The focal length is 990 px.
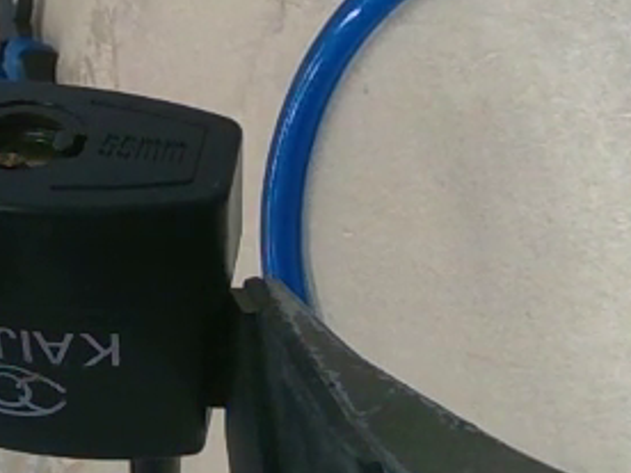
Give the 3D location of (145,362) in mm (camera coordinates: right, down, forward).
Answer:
(-22, 16, 126)

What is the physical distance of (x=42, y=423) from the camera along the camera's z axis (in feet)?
0.433

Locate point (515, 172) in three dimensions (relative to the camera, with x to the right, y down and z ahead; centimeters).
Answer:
(5.1, -1.8, 27.8)

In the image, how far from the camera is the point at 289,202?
33.0 centimetres

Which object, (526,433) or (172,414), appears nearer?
(172,414)

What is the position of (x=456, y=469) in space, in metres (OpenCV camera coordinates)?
(0.010, 0.018, 0.084)

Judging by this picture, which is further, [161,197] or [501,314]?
[501,314]

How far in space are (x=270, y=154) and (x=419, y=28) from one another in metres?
0.065

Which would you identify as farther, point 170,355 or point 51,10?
point 51,10

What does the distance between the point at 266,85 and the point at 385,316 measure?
9.3 centimetres

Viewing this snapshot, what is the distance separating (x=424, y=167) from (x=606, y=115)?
0.056 meters

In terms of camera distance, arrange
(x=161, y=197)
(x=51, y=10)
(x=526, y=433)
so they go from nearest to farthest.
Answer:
(x=161, y=197), (x=526, y=433), (x=51, y=10)

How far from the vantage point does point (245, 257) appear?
0.355 metres

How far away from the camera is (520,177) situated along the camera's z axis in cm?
27.7

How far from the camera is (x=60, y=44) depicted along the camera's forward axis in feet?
1.480

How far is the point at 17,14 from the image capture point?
452 millimetres

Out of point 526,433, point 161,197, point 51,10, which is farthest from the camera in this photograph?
point 51,10

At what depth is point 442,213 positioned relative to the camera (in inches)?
11.57

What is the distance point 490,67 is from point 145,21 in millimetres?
172

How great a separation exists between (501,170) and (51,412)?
177 millimetres

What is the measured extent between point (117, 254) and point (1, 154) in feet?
0.070

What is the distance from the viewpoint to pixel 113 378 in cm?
12.7

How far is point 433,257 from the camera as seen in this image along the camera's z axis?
11.63 inches
